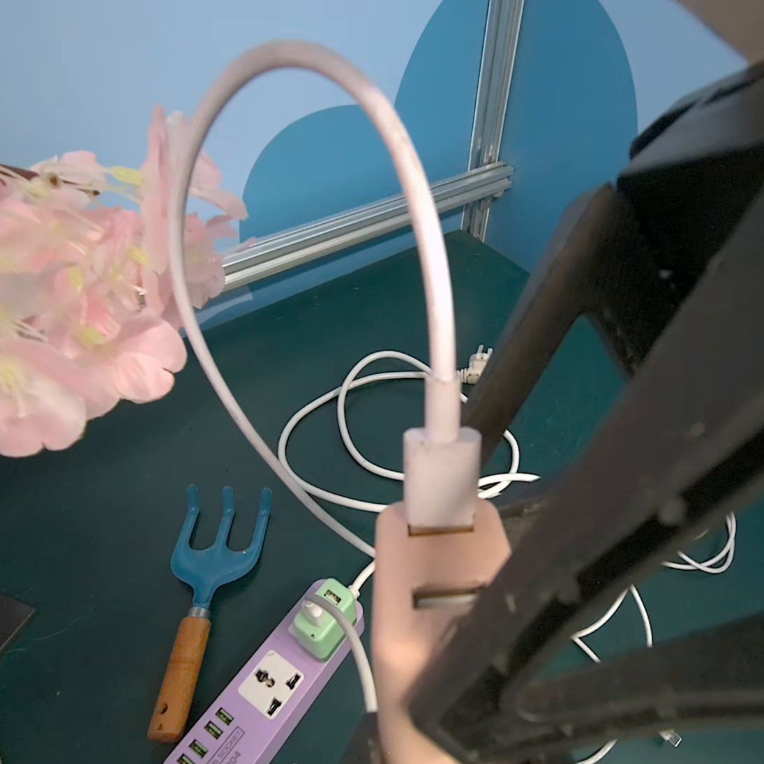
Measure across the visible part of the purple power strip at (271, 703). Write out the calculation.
Actual size ≈ 5.3 cm
Edge pixels: (236, 676), (298, 723)
Size in pixels = √((298 − 236)² + (723 − 676)²) = 78 px
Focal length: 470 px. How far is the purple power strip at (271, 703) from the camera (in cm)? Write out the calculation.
Distance = focal length × actual size / size in pixels = 470 × 5.3 / 78 = 31.9 cm
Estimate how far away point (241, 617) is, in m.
0.380
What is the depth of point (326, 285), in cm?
64.3
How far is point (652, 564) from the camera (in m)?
0.061
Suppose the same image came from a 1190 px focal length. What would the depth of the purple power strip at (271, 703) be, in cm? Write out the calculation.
Distance = focal length × actual size / size in pixels = 1190 × 5.3 / 78 = 80.9 cm
